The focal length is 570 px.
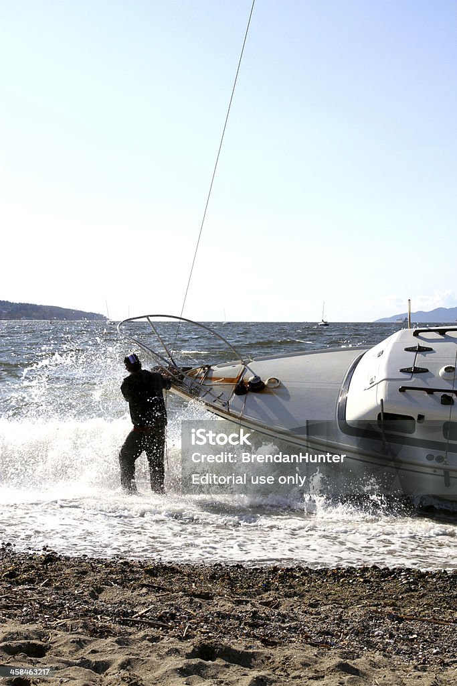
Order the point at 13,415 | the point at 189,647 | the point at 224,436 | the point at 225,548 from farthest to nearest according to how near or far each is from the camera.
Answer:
the point at 13,415 → the point at 224,436 → the point at 225,548 → the point at 189,647

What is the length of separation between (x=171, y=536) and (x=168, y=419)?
16.7 ft

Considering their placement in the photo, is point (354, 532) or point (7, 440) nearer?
point (354, 532)

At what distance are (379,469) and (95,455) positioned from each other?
455 centimetres

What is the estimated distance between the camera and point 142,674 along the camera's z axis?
10.2 ft

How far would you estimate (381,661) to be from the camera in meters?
3.46

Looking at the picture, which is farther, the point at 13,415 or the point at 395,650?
the point at 13,415

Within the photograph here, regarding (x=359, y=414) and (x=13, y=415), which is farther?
(x=13, y=415)

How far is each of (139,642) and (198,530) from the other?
2919 millimetres

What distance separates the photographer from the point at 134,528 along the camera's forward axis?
253 inches

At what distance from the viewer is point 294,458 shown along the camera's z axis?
25.5 ft

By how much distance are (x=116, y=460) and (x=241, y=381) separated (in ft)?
7.68

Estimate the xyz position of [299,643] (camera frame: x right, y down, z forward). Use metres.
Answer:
(0.46, 1.95, 3.69)

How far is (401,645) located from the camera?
12.3ft

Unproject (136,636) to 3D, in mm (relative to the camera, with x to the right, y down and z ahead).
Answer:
(-590, 1886, 3652)

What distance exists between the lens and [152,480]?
802cm

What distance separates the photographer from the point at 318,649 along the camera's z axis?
3.59 m

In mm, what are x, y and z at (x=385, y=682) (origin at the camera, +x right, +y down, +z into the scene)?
(877, 1902, 3176)

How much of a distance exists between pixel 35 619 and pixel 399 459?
15.4 feet

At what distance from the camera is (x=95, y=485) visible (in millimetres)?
8258

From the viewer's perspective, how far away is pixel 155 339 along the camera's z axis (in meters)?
27.2

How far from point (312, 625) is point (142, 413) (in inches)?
179

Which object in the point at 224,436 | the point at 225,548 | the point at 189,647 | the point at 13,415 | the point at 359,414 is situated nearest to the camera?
the point at 189,647
